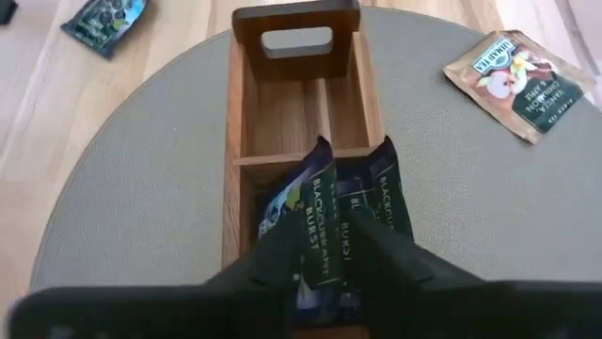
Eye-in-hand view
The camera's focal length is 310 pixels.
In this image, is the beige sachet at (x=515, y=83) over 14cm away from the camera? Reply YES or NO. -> YES
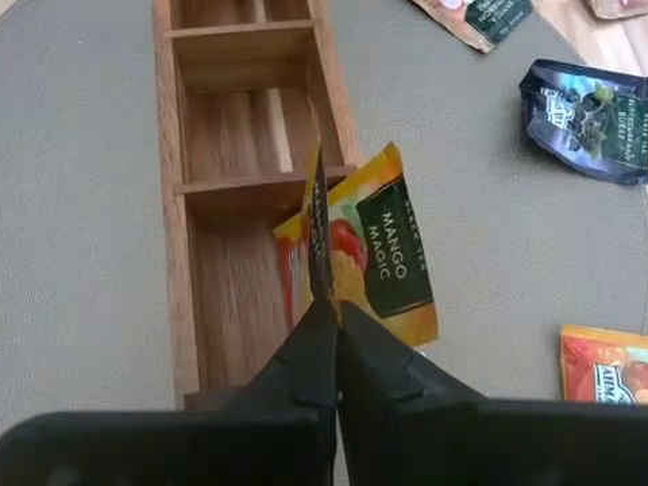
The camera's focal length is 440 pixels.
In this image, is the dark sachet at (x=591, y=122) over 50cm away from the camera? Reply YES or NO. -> NO
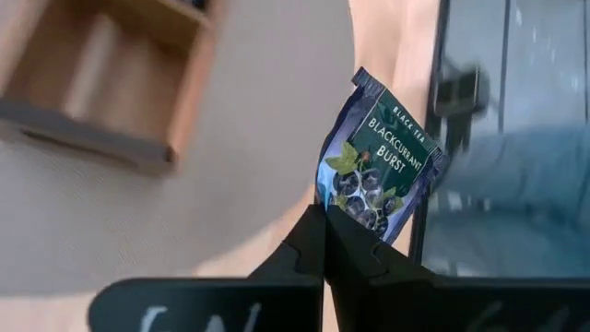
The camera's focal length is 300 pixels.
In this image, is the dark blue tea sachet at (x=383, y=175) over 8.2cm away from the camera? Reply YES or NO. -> YES
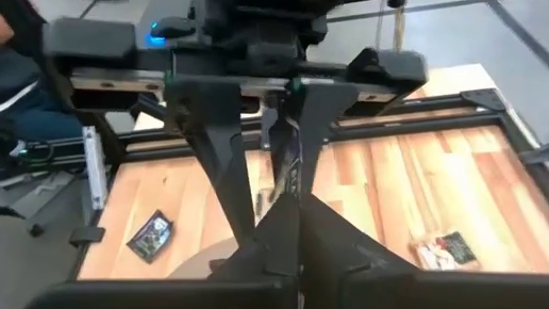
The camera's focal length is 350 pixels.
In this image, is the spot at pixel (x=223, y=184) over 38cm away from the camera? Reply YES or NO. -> NO
